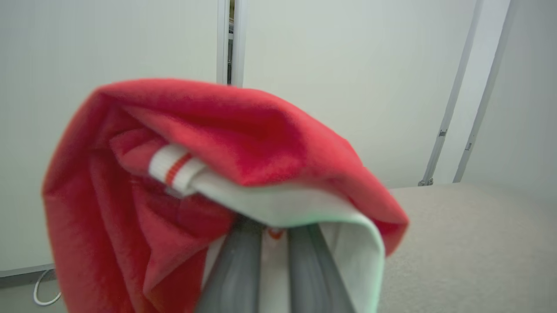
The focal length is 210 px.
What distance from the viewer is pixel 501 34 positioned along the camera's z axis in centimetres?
87.5

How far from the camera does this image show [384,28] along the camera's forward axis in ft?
2.547

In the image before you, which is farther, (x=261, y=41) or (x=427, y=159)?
(x=427, y=159)

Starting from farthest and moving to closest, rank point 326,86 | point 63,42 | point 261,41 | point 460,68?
point 460,68 → point 326,86 → point 261,41 → point 63,42

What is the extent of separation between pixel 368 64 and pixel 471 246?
26.17 inches

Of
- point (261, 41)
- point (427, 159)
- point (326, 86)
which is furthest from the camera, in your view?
point (427, 159)

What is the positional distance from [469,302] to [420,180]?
1.101 m

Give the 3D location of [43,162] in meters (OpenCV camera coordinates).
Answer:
(-0.581, 0.019, 0.498)

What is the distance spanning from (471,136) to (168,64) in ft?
4.434

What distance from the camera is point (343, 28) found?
712mm

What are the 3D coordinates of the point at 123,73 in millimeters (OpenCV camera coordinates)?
(-382, -202, 514)

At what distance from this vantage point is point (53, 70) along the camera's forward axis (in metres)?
0.455

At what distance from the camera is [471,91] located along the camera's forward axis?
1011 mm

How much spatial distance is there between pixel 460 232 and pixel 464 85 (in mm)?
974

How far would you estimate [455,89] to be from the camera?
106.3cm

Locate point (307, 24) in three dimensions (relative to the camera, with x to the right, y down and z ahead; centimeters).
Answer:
(9.5, -41.1, 66.0)

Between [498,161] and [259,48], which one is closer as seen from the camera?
[259,48]

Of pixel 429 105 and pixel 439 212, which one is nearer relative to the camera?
pixel 439 212

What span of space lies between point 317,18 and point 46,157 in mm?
842

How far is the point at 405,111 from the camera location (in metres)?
0.969

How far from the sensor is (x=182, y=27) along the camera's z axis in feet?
1.751

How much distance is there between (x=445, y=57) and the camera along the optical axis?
3.167 ft

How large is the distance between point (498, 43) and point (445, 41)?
0.754 feet
